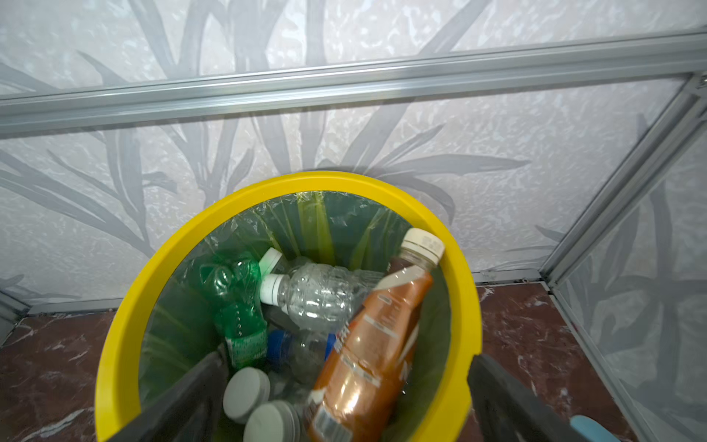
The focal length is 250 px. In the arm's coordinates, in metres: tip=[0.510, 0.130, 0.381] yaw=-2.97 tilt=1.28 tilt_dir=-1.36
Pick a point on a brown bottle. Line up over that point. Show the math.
Brown bottle: pixel (362, 379)
Going straight down, the gripper lands at: (359, 422)
Offset right in the image: about 0.003 m
Offset up in the image: about 0.020 m
Image right, in the arm's axes = (cos(yaw), sin(yaw)) = (cos(-2.97), sin(-2.97)) = (-0.985, -0.171)
Image up, in the arm's axes = (-sin(yaw), cos(yaw)) = (0.171, -0.985)
Move = offset right * image right + offset up * image up = 0.003 * (-0.985, -0.171) + 0.020 * (0.171, -0.985) = (0.000, -0.020) m
Goal = tip + move = (0.510, 0.130) + (0.000, -0.020) = (0.510, 0.110) m
Distance to move = sqrt(0.000^2 + (-0.020)^2) = 0.02000 m
Lined up already (within 0.02 m)? 0.02000 >= 0.02, so no
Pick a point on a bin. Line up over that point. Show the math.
Bin: pixel (431, 419)
Going straight down, the gripper lands at: (359, 422)
Offset right in the image: about 0.041 m
Offset up in the image: about -0.005 m
Image right, in the arm's axes = (cos(yaw), sin(yaw)) = (cos(-2.97), sin(-2.97)) = (-0.985, -0.171)
Image up, in the arm's axes = (-sin(yaw), cos(yaw)) = (0.171, -0.985)
Move = offset right * image right + offset up * image up = 0.041 * (-0.985, -0.171) + (-0.005) * (0.171, -0.985) = (-0.041, -0.002) m
Goal = tip + move = (0.510, 0.130) + (-0.041, -0.002) = (0.469, 0.128) m
Distance to move = sqrt((-0.041)^2 + (-0.002)^2) = 0.041 m
Lined up already (within 0.02 m)? 0.041 >= 0.02, so no
